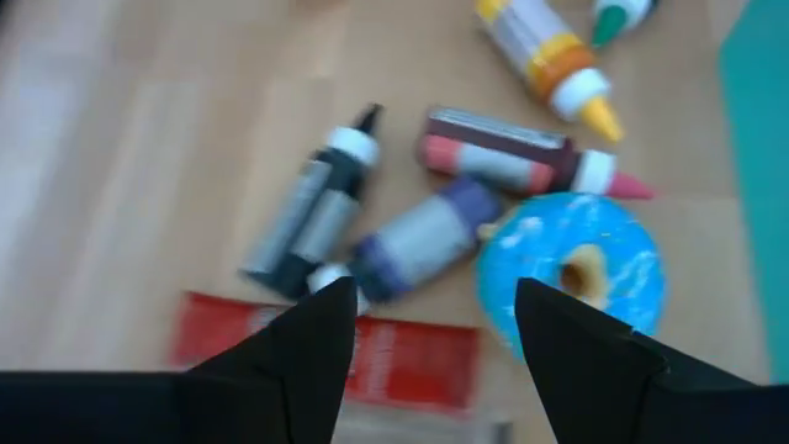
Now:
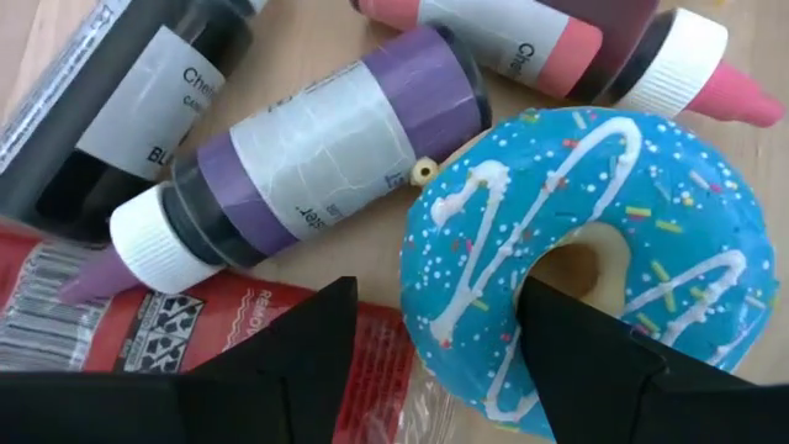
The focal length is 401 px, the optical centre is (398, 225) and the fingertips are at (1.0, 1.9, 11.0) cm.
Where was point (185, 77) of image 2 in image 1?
[342, 207]
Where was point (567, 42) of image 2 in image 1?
[534, 173]
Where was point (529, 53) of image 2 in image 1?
[518, 180]
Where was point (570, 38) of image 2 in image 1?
[535, 171]
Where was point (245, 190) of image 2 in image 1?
[385, 258]
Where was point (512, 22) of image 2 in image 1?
[506, 168]
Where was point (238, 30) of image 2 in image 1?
[361, 181]
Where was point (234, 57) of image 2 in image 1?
[362, 195]
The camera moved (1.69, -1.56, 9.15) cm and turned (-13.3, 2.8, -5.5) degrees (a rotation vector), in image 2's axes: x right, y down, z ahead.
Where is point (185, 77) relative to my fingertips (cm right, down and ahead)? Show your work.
In image 1: (342, 207)
Lens distortion: small
Without the rotation = (342, 207) rotated by (13.3, -2.8, 5.5) degrees = (326, 104)
Parallax in x = 326 - 185 = 141 px
Pixels from centre = 326 - 398 = -72 px
Depth = (focal length * move right - pixels from centre * move ahead) / parallax = (401 * 1.69 - (-72) * 9.15) / 141 = (677.69 - (-658.8)) / 141 = 1336.49 / 141 = 9.5 cm
Right of the camera = (x - centre x) * depth / focal length = (185 - 398) * 9.5 / 401 = -5.0 cm
Down from the camera = (y - centre y) * depth / focal length = (77 - 225) * 9.5 / 401 = -3.5 cm
From the fingertips = (right, down, depth) - fingertips = (-5.0, -3.5, 9.5) - (1.0, 1.9, 11.0) = (-6.0, -5.4, -1.5) cm
Is that point where the fingertips would close? no
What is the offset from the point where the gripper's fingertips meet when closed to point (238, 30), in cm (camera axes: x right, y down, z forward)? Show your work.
In image 1: (361, 181)
Lens distortion: small
Without the rotation = (361, 181) rotated by (13.3, -2.8, 5.5) degrees = (348, 77)
Parallax in x = 348 - 238 = 110 px
Pixels from centre = 348 - 398 = -50 px
Depth = (focal length * move right - pixels from centre * move ahead) / parallax = (401 * 1.69 - (-50) * 9.15) / 110 = (677.69 - (-457.5)) / 110 = 1135.19 / 110 = 10.3 cm
Right of the camera = (x - centre x) * depth / focal length = (238 - 398) * 10.3 / 401 = -4.1 cm
Down from the camera = (y - centre y) * depth / focal length = (30 - 225) * 10.3 / 401 = -5.0 cm
From the fingertips = (right, down, depth) - fingertips = (-4.1, -5.0, 10.3) - (1.0, 1.9, 11.0) = (-5.1, -6.9, -0.7) cm
Is that point where the fingertips would close? no
